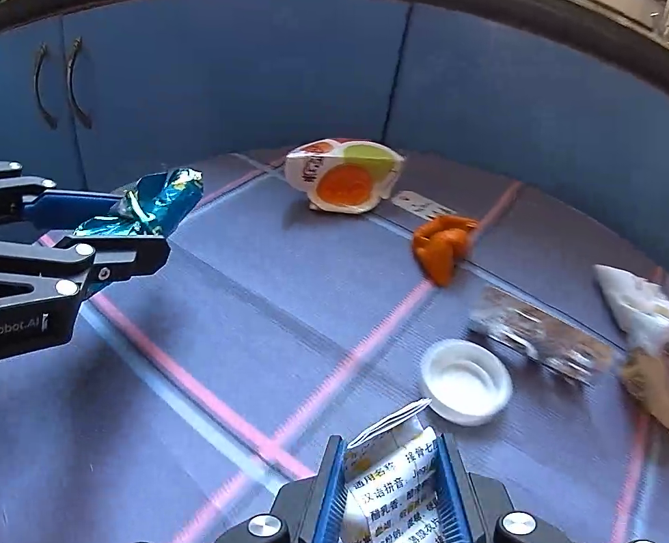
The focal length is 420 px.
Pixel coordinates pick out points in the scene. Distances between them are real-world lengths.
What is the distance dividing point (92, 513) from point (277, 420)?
90 millimetres

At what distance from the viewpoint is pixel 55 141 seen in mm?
434

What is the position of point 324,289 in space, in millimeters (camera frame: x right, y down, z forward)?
(-6, 10, 227)

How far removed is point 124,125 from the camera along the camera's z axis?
0.410 m

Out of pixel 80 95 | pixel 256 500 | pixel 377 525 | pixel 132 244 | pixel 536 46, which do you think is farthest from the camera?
pixel 80 95

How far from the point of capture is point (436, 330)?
0.210m

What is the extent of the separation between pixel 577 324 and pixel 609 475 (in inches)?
3.94

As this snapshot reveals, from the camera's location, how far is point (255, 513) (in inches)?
5.32

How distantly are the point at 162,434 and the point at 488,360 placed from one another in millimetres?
152

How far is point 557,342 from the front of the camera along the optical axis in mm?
176

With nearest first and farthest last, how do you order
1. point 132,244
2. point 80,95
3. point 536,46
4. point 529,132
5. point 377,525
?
point 377,525, point 132,244, point 536,46, point 529,132, point 80,95

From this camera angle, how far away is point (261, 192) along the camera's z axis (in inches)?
11.73

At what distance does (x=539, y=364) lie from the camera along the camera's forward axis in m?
0.198

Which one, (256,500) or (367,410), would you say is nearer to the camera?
(256,500)

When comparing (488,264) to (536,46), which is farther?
(536,46)

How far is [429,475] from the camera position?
107 millimetres

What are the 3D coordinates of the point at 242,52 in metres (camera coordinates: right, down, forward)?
(-0.089, -0.202, 0.343)

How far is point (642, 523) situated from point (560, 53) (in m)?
0.343

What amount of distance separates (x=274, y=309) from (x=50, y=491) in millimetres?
142

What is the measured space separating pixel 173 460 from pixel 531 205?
0.320 metres

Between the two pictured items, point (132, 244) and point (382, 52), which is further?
point (382, 52)

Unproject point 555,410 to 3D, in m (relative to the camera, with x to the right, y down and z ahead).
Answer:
(0.108, 0.066, 0.176)

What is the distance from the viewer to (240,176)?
0.314 meters
